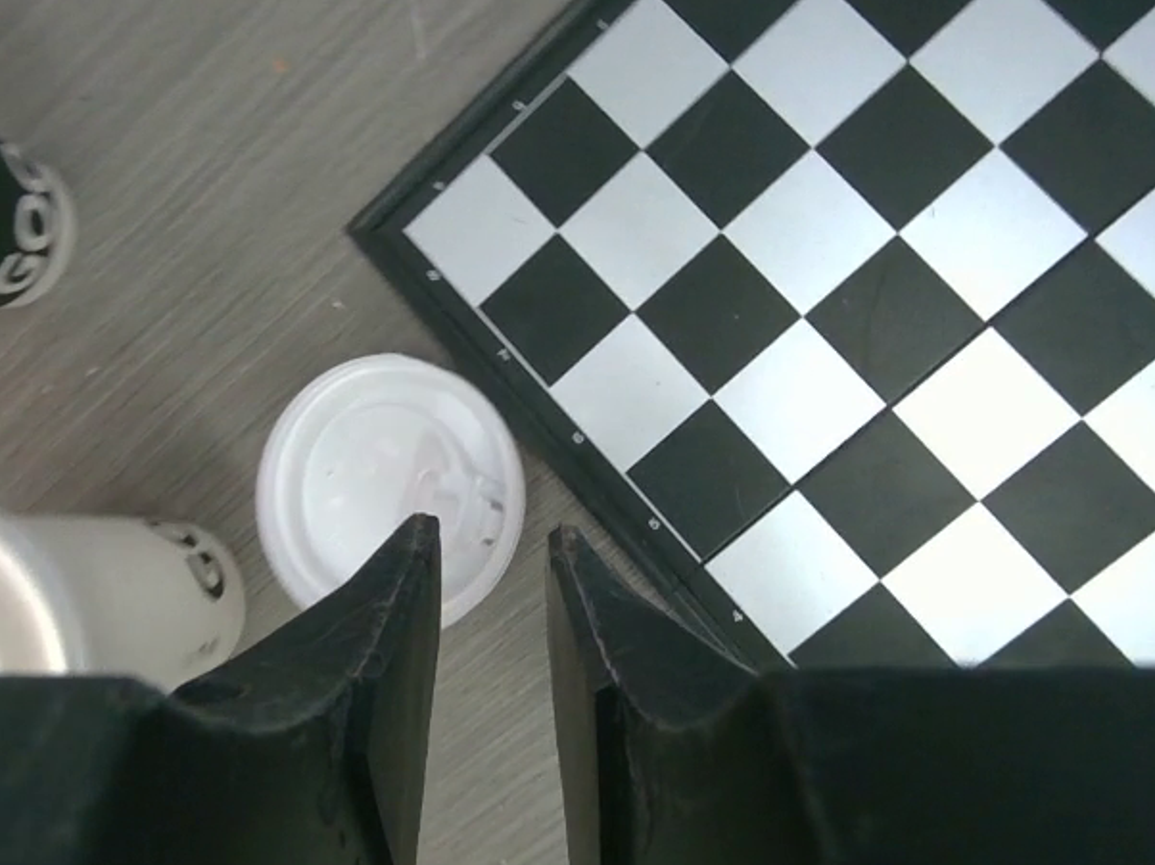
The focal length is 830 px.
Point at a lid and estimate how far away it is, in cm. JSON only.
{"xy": [390, 447], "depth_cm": 28.4}
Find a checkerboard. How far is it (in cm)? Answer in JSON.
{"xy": [872, 233], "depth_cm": 24.2}
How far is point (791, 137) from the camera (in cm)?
24.7
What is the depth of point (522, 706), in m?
0.285
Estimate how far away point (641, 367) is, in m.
0.256
